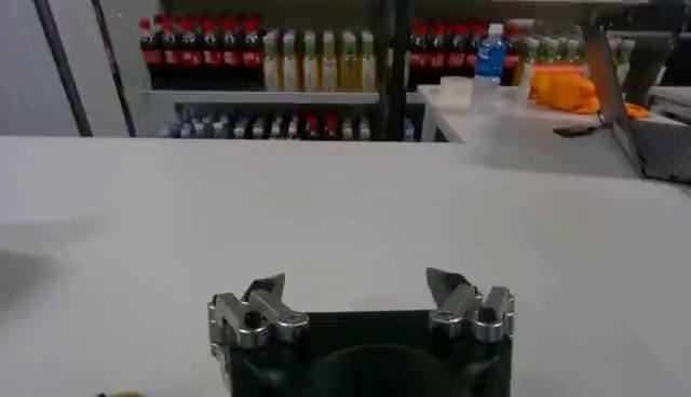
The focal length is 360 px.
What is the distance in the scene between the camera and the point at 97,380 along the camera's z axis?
0.841 ft

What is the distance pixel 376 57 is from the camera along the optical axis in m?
1.31

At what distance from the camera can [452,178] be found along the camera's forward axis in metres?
0.57

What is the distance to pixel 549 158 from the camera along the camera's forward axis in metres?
0.65

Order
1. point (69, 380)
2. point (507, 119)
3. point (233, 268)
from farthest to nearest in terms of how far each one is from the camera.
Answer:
point (507, 119), point (233, 268), point (69, 380)

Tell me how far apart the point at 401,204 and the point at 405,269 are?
13.6cm

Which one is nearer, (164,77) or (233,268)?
(233,268)

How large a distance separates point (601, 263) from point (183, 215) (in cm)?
49.5

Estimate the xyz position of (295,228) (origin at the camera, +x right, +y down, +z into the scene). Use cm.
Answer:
(-6.6, 2.8, 43.4)

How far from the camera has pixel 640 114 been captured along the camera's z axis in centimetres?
90.9

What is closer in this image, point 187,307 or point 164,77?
point 187,307

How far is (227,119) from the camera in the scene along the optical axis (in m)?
1.48

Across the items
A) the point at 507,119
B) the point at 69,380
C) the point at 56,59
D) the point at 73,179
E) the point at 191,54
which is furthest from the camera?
the point at 56,59

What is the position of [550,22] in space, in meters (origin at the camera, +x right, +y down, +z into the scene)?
(0.853, -0.779, 1.507)

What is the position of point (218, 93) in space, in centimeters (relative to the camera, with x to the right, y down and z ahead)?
(-48.2, -41.1, 130.9)

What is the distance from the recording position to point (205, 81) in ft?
4.41

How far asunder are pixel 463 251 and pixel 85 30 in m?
2.13

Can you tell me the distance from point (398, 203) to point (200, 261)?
0.26 meters

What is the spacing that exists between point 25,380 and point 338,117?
52.53 inches

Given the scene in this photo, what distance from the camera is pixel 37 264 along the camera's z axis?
0.37m

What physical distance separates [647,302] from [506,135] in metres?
0.49

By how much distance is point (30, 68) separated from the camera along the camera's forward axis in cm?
180.2

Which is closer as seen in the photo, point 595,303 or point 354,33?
point 595,303
